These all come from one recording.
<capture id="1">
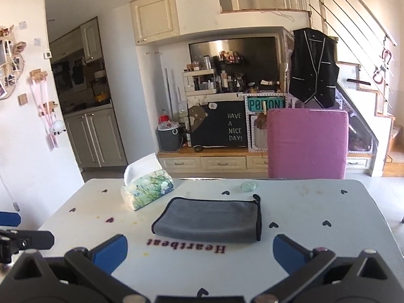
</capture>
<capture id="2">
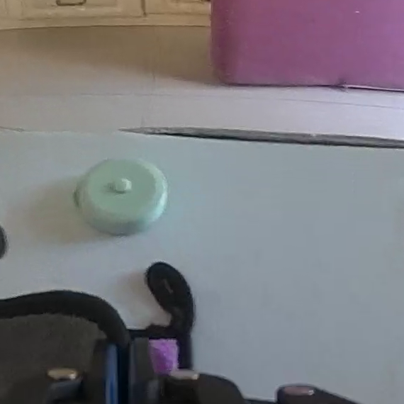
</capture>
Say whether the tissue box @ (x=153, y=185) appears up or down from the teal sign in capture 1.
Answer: Down.
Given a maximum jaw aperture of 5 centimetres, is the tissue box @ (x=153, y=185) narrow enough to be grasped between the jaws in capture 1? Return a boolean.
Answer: False
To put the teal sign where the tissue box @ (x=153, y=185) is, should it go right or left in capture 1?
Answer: Left.
